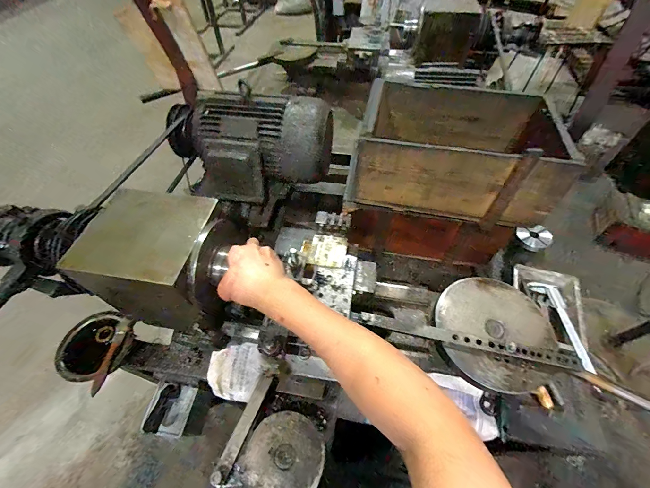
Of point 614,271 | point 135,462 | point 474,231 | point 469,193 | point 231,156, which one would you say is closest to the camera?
point 469,193

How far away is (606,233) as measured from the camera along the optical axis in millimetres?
1686

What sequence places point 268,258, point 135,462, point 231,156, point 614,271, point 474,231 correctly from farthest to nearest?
1. point 614,271
2. point 135,462
3. point 474,231
4. point 231,156
5. point 268,258

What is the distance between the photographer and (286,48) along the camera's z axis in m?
1.18

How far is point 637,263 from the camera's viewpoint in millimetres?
1586

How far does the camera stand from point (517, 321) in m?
0.50

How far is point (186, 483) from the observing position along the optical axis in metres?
1.08

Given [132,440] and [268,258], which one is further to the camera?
[132,440]

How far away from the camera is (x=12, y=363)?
1137 mm

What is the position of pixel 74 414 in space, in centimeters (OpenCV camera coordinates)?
(-106.3, 72.4, 125.4)

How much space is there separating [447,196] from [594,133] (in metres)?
2.23

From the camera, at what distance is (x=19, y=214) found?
18.39 inches

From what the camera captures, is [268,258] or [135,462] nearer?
[268,258]

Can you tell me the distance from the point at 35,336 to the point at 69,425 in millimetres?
412

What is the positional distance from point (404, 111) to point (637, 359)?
1.43 meters

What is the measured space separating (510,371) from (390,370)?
308 millimetres

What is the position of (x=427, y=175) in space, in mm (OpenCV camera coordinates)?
(187, -125, 542)

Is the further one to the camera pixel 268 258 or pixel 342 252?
pixel 342 252

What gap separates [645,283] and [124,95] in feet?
8.14

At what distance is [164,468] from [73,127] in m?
1.19

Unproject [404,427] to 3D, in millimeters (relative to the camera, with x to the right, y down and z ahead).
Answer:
(64, 148, 239)

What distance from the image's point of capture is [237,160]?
608mm

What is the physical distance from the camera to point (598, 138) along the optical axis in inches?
77.38
